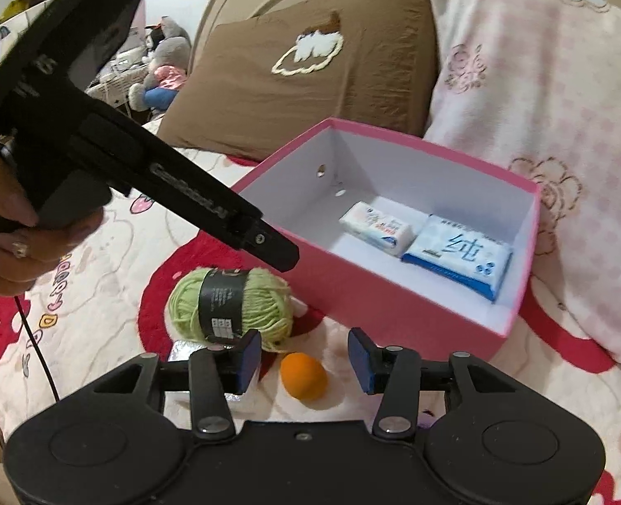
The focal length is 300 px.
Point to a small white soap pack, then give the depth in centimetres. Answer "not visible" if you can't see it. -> <377, 227>, 36.3 centimeters
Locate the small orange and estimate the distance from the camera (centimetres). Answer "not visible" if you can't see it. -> <304, 376>, 24.7 centimeters
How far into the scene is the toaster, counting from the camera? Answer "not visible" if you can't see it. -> not visible
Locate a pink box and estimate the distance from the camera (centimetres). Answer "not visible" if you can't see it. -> <387, 307>, 23.0 centimeters
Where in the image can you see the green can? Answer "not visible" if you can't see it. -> not visible
